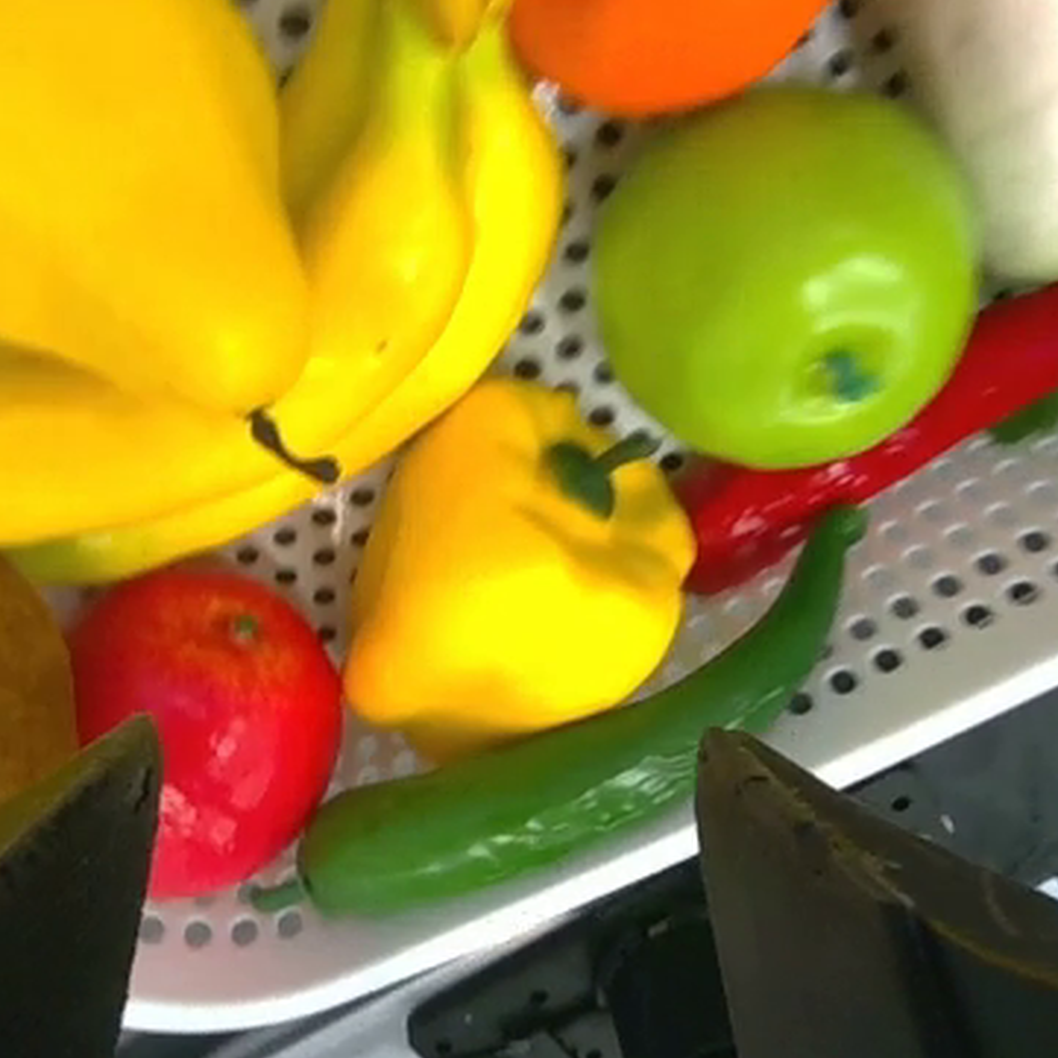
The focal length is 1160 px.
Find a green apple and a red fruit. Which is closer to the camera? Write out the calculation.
Green apple: at (786, 247), depth ≈ 21.4 cm
Red fruit: at (191, 649), depth ≈ 26.1 cm
Comparison: 21.4 < 26.1
Closer to the camera: green apple
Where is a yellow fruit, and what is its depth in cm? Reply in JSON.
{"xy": [48, 130], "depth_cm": 17.3}
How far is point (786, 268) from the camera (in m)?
0.214
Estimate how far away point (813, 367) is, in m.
0.221
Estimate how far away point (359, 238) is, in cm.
20.9
